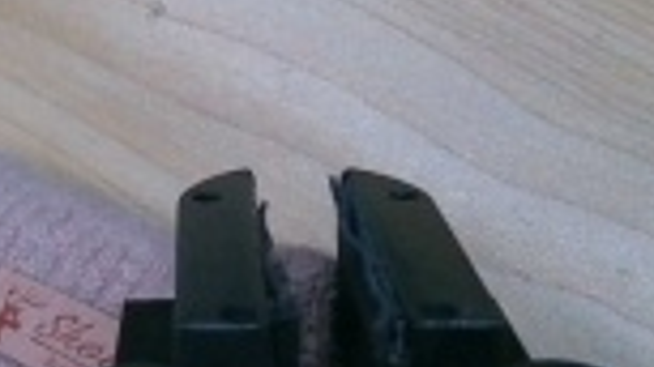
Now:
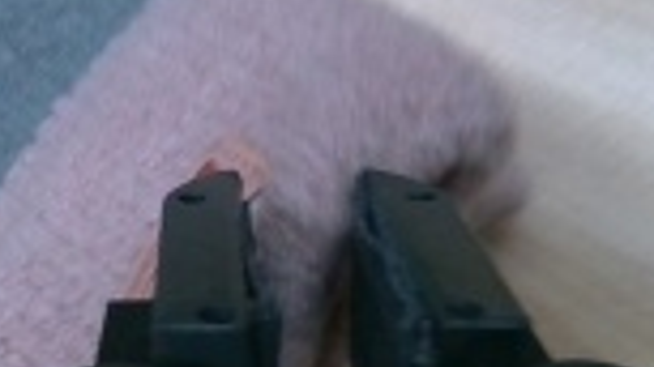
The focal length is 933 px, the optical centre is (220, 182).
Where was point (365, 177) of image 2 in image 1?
moved
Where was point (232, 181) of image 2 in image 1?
moved
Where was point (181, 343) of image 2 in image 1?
on the gripper
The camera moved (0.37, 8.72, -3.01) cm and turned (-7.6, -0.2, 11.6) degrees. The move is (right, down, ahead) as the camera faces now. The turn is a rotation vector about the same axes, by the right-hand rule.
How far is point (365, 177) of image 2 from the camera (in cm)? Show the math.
Same point in image 1: it moved, so can't triangulate
Depth ≈ 10.7 cm
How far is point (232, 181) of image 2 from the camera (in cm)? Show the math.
Same point in image 1: it moved, so can't triangulate
Depth ≈ 10.6 cm
